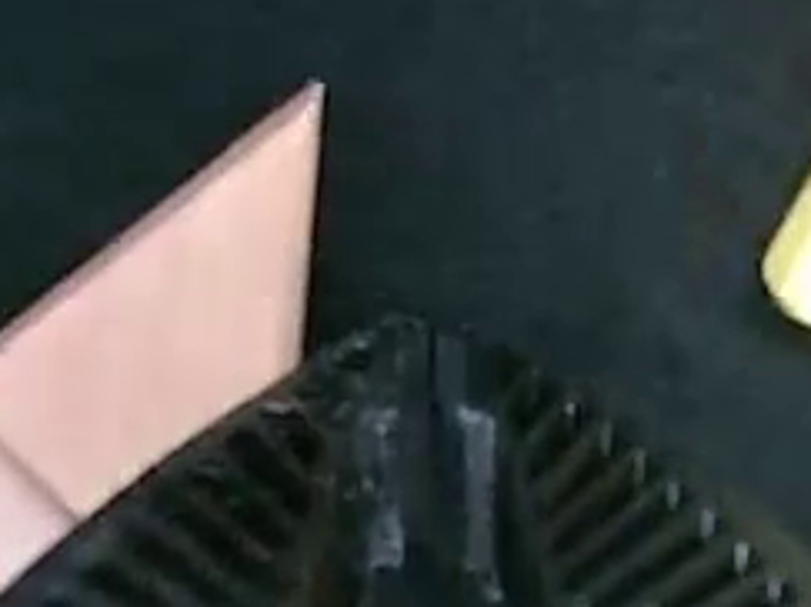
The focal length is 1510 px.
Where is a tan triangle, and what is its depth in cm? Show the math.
Position in the image: (171, 325)
Opposite edges: (15, 452), (313, 215)
Size in pixels = √((313 - 15)² + (452 - 215)²) = 381 px
Real size ≈ 3.3 cm
Depth = focal length × real size / size in pixels = 1510 × 3.3 / 381 = 13.1 cm
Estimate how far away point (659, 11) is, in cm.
12.8
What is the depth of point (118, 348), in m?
0.129
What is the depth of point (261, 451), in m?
0.111
